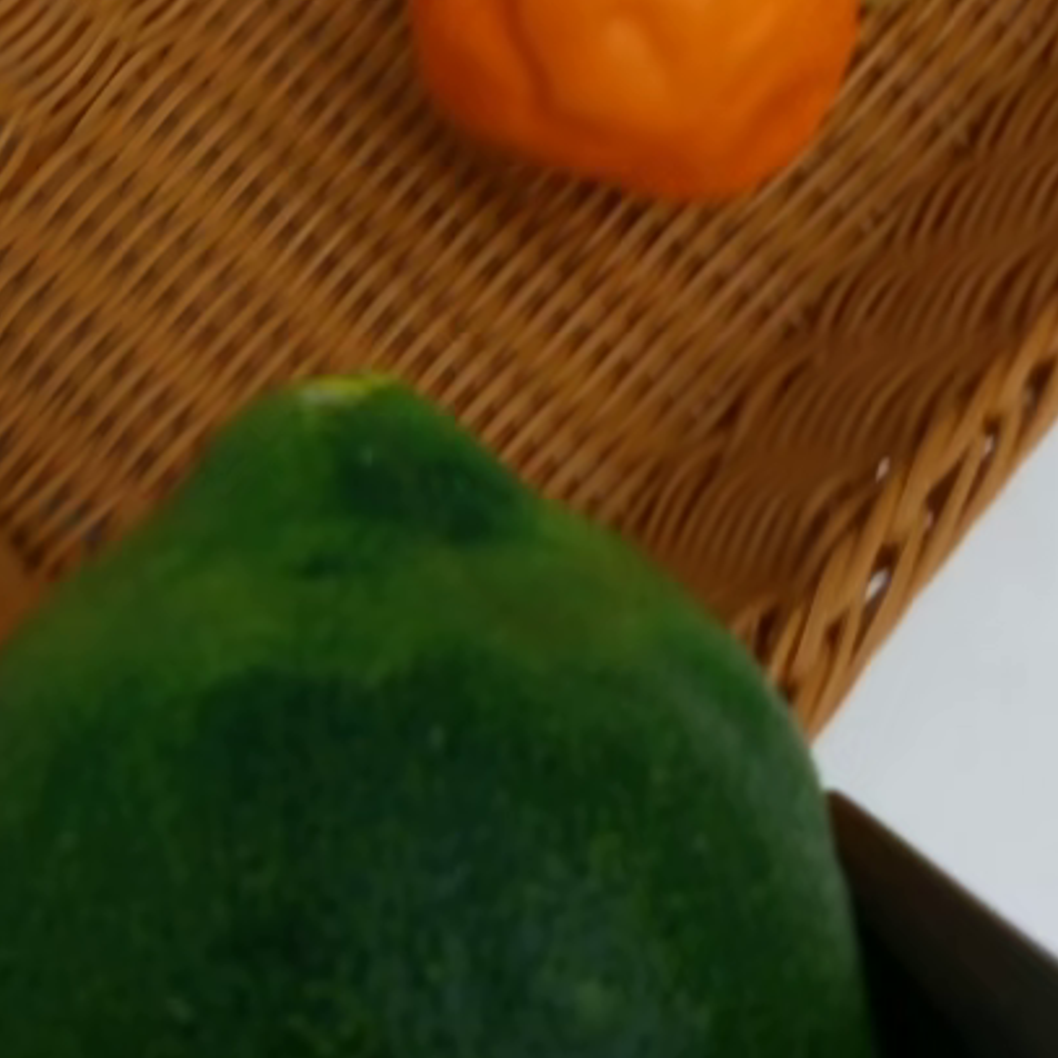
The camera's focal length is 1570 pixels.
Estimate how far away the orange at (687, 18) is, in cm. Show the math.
Actual size ≈ 6.4 cm
Edge pixels: (409, 18), (856, 18)
Size in the image = 856 - 409 = 447 px
Distance = focal length · actual size / size in the image = 1570 · 6.4 / 447 = 22.5 cm
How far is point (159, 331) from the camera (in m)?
0.285
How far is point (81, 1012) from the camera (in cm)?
7.8
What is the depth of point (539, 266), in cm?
28.9
